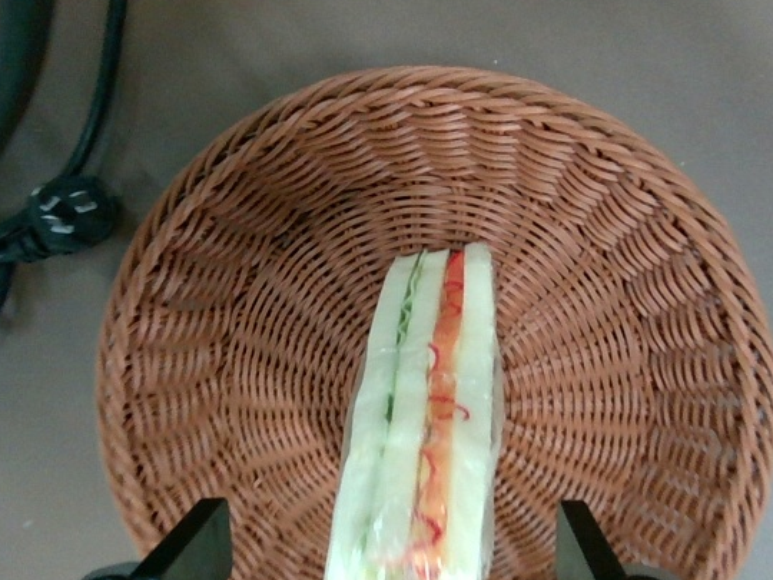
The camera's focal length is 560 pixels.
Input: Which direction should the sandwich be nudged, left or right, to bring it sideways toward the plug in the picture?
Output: left
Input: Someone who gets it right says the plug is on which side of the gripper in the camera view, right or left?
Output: left
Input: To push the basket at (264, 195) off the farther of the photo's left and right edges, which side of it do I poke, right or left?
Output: left
